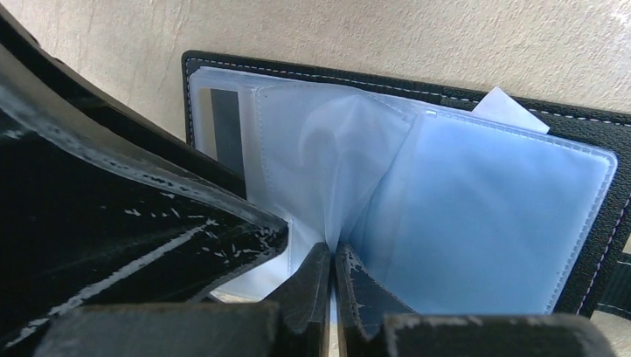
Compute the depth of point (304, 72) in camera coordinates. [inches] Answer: 5.2
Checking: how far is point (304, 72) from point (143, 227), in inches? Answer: 2.8
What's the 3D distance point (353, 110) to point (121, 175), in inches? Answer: 2.7
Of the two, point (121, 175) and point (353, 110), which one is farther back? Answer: point (353, 110)
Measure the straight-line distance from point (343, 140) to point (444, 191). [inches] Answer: 1.4
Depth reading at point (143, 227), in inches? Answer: 3.8
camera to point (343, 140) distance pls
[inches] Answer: 4.9
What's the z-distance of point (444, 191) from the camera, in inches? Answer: 4.6
